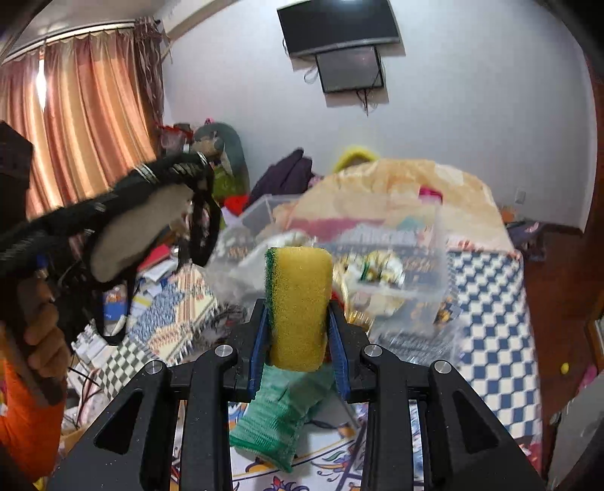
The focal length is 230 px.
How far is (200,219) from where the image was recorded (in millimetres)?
177

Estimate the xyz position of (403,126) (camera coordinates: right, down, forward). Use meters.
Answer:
(0.697, -0.799, 1.232)

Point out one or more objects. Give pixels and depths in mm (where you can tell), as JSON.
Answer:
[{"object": "yellow-green sponge", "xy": [298, 306], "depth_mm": 101}, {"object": "patterned bedspread", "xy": [490, 321]}]

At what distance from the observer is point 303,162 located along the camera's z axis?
102.1cm

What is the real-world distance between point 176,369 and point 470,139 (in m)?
1.72

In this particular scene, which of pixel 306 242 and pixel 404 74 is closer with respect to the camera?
pixel 306 242

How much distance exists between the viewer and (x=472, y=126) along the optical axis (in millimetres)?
1011

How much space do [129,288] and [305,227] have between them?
259mm

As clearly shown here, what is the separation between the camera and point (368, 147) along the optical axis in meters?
1.41

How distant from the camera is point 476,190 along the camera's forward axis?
1.985 ft

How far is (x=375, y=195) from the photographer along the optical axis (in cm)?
27.8

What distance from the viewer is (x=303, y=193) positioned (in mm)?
940

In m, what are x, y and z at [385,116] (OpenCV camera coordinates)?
(0.582, -0.864, 1.240)

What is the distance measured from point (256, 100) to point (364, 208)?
1.65 m

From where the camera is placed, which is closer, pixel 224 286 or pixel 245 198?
pixel 224 286

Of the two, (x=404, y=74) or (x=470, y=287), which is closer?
(x=470, y=287)

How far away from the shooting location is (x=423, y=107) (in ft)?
3.61

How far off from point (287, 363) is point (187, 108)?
230.6cm
